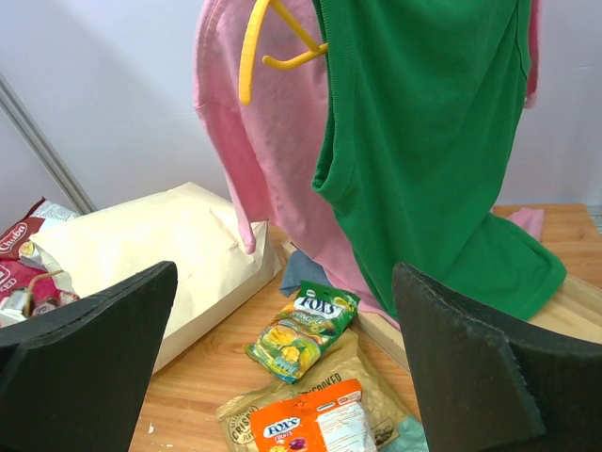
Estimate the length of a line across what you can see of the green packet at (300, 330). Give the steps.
True span ≈ 15.1 cm
Endpoints: (267, 368), (338, 289)
Apparent span = sqrt((338 - 267)^2 + (368 - 289)^2) = 106 px
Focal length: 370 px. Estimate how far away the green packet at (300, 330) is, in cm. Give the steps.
Depth = focal length * true span / apparent span = 370 * 15.1 / 106 = 52.7 cm
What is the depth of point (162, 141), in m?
0.798
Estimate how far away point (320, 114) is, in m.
0.407
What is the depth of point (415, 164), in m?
0.375
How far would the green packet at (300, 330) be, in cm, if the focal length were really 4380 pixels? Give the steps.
Depth = focal length * true span / apparent span = 4380 * 15.1 / 106 = 623.9 cm
